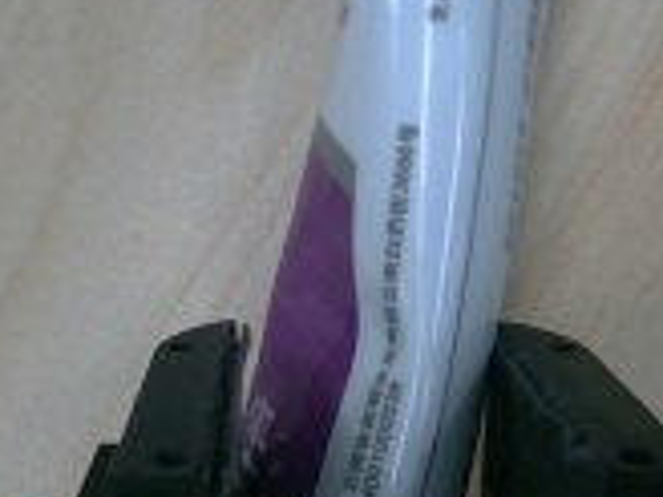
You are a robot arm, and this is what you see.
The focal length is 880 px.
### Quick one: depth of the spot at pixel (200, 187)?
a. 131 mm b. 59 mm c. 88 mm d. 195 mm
a.

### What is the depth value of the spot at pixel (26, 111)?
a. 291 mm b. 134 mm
b.

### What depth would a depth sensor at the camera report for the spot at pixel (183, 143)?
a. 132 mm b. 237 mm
a.

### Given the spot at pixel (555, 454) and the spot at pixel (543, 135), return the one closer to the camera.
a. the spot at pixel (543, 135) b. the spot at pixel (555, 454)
b.

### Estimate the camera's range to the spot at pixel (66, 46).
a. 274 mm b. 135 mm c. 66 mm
b.

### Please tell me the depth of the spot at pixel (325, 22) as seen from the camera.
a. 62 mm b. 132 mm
b.

